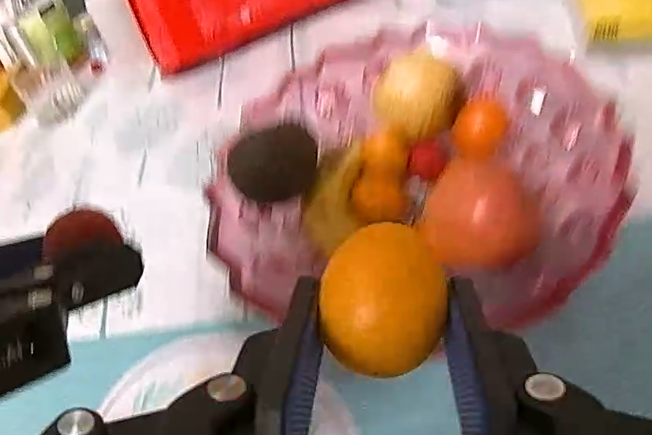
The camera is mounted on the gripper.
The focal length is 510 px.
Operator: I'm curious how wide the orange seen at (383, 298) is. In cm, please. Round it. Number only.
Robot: 3
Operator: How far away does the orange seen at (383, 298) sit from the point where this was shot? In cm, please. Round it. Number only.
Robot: 10
